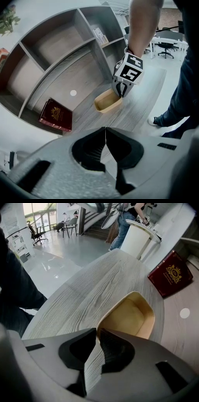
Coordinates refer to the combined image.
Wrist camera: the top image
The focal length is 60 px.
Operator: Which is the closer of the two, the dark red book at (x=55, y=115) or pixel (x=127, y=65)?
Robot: pixel (x=127, y=65)
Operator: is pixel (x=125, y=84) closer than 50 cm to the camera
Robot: yes
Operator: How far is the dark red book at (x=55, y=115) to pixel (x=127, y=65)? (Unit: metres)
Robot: 0.446 m
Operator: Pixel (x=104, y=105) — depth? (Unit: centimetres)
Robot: 36.6 cm
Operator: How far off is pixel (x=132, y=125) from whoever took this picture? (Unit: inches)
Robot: 9.0 in
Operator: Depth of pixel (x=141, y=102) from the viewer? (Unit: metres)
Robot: 0.264 m
